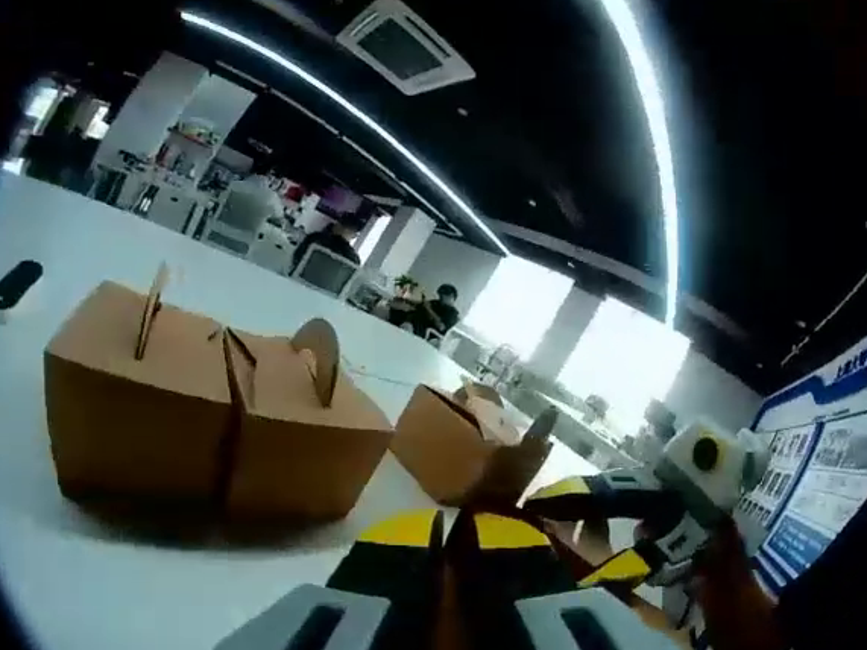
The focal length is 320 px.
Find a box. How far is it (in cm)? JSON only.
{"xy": [457, 441], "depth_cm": 29.6}
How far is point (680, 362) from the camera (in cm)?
360.3
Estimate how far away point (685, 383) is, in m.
3.512
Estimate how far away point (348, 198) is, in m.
2.642
